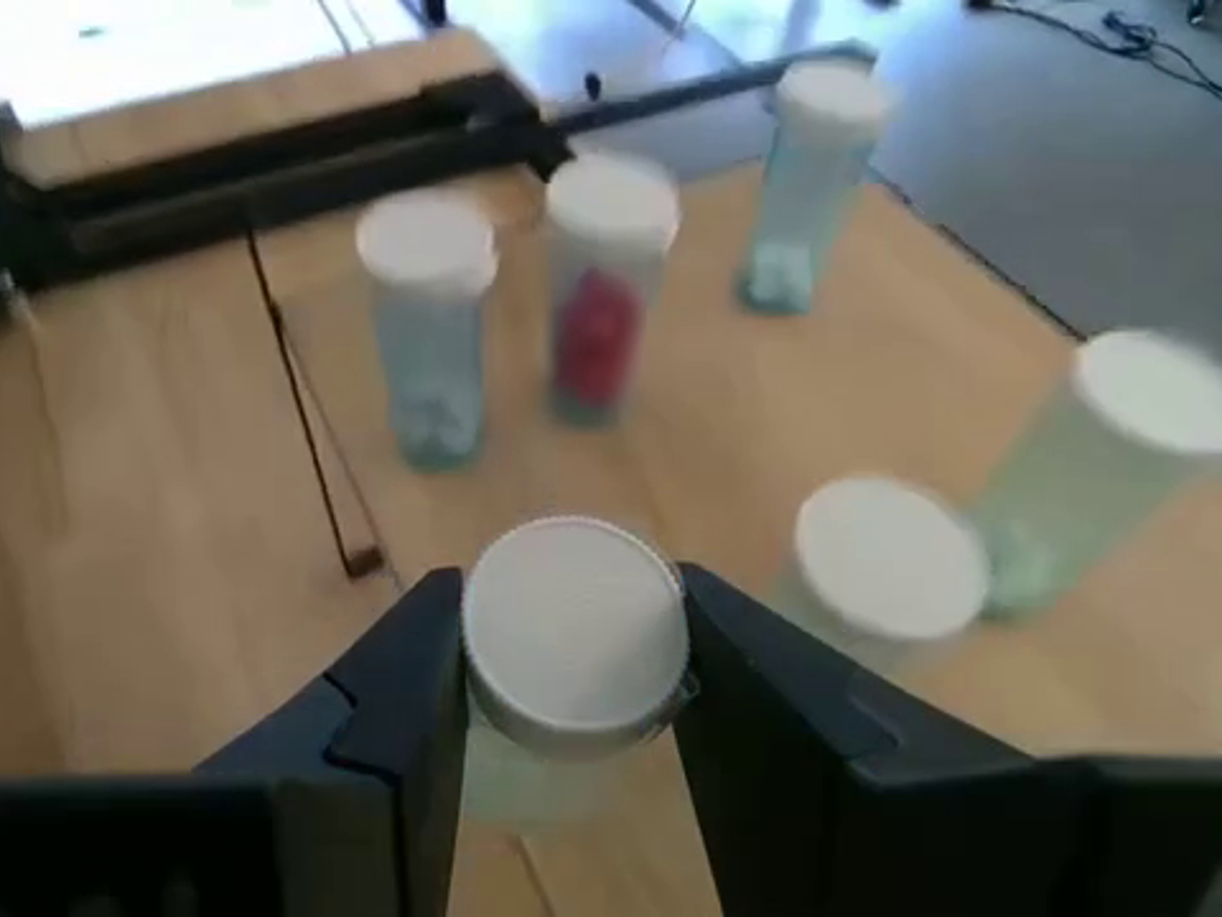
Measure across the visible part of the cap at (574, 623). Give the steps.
Real span ≈ 2.7 cm
Edge pixels: (574, 518), (574, 755)
Span in the image = 755 - 518 = 237 px
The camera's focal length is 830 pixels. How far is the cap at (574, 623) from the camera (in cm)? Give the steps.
Distance from the camera = focal length × real span / span in the image = 830 × 2.7 / 237 = 9.5 cm
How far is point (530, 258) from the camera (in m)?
0.250
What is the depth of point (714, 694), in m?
0.082
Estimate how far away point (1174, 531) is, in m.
0.188
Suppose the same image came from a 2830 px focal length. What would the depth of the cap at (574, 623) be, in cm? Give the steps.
Distance from the camera = focal length × real span / span in the image = 2830 × 2.7 / 237 = 32.2 cm
